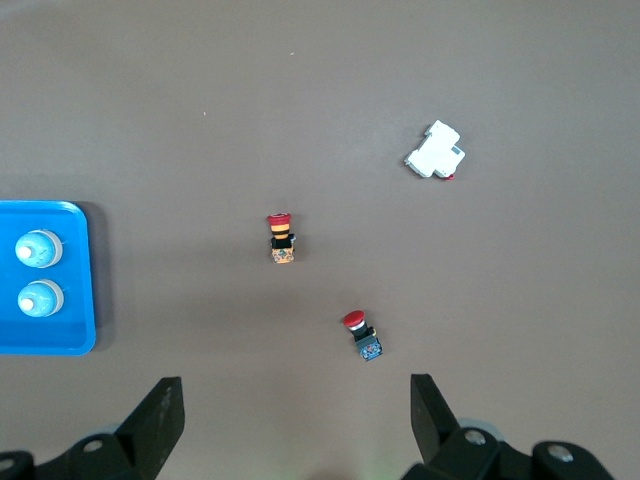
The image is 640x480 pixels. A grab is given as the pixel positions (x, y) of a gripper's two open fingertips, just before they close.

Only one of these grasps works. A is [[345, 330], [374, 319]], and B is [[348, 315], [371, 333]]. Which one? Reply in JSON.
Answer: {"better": "A", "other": "too_narrow"}

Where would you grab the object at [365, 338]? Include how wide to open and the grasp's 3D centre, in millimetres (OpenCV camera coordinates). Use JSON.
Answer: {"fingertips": [[348, 340], [378, 324]], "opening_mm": 58, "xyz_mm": [70, 154, 656]}

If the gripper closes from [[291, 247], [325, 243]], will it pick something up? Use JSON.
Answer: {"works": false, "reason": "finger_hits_object"}

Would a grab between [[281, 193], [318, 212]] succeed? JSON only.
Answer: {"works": false, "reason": "misses"}

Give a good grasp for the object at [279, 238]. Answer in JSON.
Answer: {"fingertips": [[267, 239], [301, 235]]}

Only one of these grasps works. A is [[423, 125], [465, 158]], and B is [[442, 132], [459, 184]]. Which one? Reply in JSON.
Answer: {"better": "A", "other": "finger_hits_object"}

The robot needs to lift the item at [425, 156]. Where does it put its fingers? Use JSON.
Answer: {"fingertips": [[409, 142], [459, 169]]}

